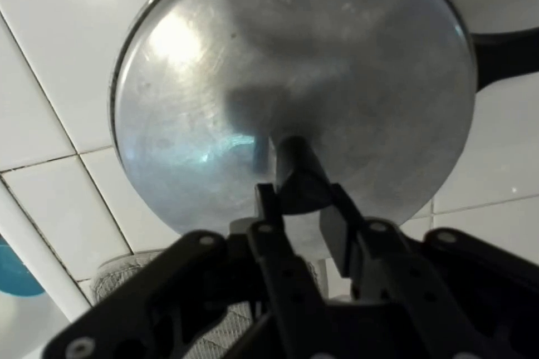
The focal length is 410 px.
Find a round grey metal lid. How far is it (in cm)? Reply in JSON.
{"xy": [310, 48], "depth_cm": 15.1}
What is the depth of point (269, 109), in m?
0.16
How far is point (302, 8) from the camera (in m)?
0.14
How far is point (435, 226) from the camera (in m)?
0.30
